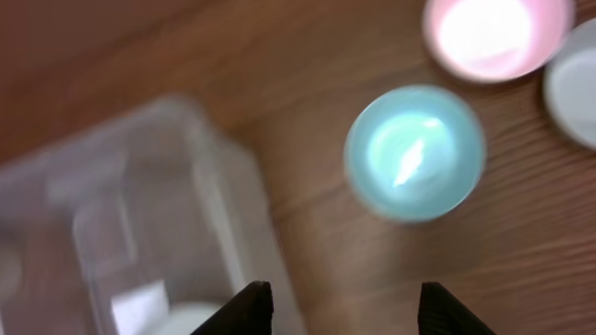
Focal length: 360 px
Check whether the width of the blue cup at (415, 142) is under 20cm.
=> yes
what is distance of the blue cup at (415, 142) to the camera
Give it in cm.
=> About 36.1cm.
